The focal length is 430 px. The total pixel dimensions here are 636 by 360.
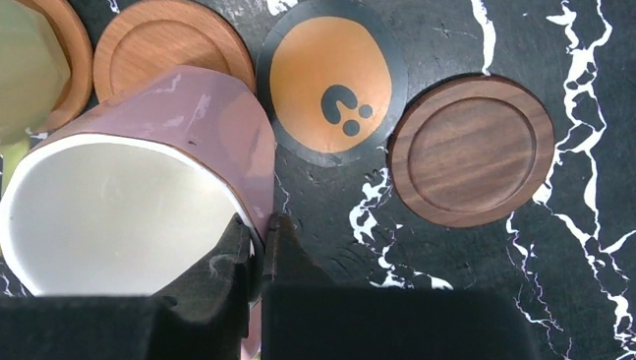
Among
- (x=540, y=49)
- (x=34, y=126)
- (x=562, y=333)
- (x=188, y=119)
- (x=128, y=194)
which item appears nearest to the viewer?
(x=188, y=119)

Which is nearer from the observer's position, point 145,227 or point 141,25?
point 145,227

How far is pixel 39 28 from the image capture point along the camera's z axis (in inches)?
7.64

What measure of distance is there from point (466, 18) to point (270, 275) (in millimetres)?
187

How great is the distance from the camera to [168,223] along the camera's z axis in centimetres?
17.9

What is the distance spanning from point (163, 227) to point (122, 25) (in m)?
0.115

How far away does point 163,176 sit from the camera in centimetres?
18.0

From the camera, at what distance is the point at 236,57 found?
0.221 metres

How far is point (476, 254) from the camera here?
280mm

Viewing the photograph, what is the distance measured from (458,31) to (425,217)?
0.106 meters

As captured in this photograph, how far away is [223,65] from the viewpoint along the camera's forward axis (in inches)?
8.83

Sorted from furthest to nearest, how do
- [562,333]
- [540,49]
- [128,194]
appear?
1. [562,333]
2. [540,49]
3. [128,194]

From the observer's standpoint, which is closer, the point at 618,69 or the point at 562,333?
the point at 618,69

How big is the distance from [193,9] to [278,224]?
0.459ft

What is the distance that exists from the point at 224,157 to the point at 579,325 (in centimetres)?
29.0

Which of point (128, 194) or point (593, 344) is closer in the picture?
point (128, 194)

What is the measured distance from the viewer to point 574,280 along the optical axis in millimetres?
288

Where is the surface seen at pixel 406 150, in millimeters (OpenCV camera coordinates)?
(49, -17, 243)

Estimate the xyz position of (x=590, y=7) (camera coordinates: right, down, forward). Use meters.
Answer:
(0.134, -0.086, 0.218)

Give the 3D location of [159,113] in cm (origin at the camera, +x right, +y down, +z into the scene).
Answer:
(-4.9, -2.0, 12.8)

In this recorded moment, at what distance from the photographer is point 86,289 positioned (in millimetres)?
147

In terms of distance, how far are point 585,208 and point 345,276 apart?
0.151 metres

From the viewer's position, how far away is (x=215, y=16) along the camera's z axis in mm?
214
